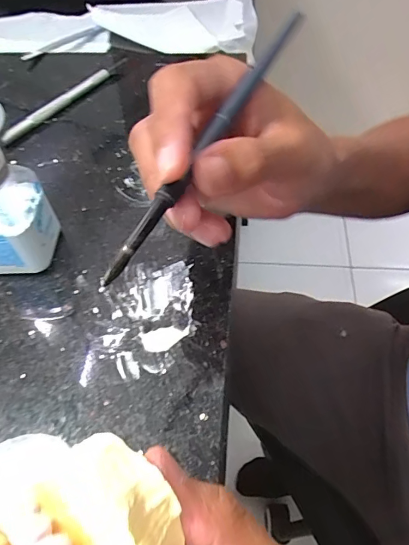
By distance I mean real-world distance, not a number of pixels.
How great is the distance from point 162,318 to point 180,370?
0.03 meters

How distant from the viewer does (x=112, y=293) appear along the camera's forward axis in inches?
9.45

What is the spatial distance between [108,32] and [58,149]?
241 millimetres

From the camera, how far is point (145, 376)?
0.21 m

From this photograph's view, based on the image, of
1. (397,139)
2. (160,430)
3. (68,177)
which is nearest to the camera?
(160,430)

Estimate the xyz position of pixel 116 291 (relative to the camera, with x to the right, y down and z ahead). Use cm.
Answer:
(-4.9, 1.1, 24.0)

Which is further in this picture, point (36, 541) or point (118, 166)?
point (118, 166)

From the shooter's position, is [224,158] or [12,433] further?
[12,433]

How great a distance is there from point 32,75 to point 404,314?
571 mm

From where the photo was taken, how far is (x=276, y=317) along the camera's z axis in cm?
53.6

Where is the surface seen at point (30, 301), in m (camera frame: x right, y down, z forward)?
(-0.096, 0.016, 0.240)

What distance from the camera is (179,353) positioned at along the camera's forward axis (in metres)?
0.21

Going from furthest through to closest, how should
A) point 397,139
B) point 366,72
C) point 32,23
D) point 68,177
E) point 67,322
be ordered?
point 366,72 > point 32,23 > point 397,139 > point 68,177 > point 67,322

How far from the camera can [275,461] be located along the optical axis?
0.75 metres

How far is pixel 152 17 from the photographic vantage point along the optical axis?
1.649 ft

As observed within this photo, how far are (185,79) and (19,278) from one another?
0.15 m

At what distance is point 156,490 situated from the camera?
0.373 feet

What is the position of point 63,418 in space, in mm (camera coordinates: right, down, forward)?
(-65, 67, 199)

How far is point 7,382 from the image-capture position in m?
0.21

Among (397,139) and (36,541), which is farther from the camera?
(397,139)

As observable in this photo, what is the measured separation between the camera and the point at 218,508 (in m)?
0.12

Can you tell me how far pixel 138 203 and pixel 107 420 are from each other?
0.14 metres

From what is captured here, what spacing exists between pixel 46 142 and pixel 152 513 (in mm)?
287
